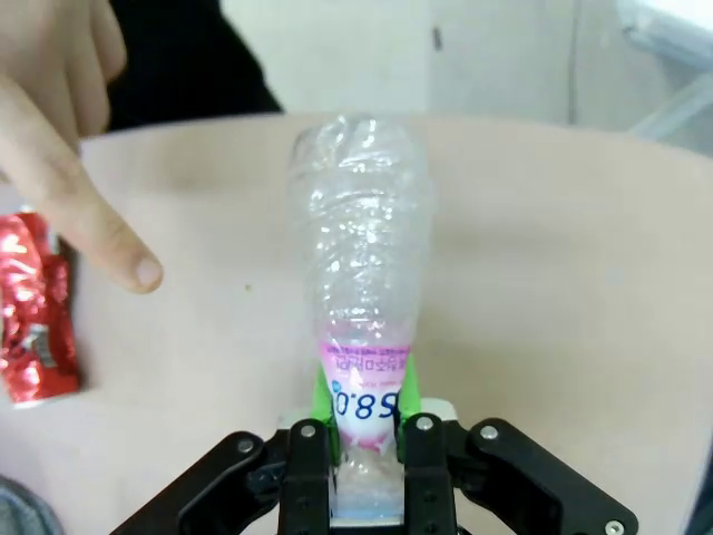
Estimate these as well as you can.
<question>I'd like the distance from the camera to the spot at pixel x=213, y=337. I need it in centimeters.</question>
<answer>about 21 cm</answer>
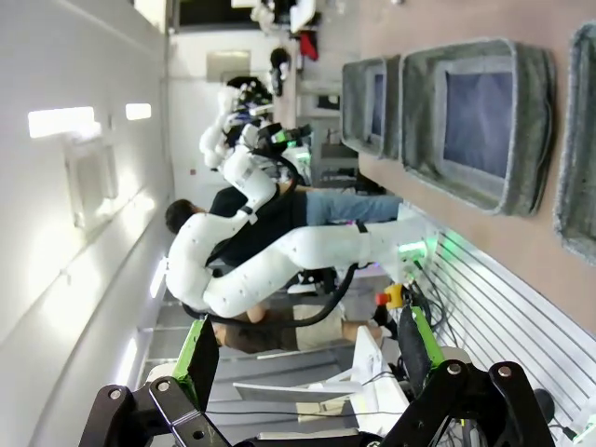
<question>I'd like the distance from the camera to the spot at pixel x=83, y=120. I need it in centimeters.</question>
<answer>about 246 cm</answer>
